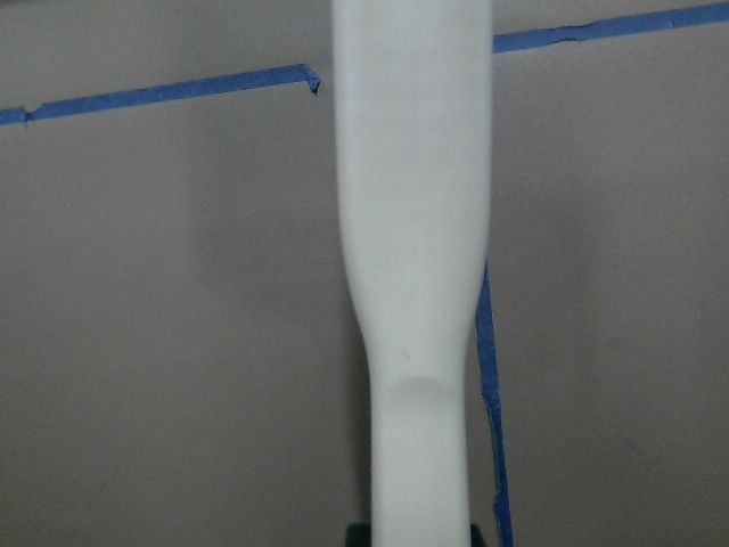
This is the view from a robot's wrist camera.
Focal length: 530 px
Question: Determine the distance from the surface at (586, 283) to the surface at (59, 450).
Answer: 336 mm.

Question: Distance of the surface at (586, 283) from the lens?
Answer: 293 mm.

Question: Report the depth value at the surface at (59, 450).
Answer: 332 mm.

Question: Find the distance between the surface at (548, 95) and the camera.
Answer: 293 mm.

Question: For this image, is the surface at (674, 325) less than 400 mm away from the camera? Write 1 for yes and 0 for no.
Answer: 1

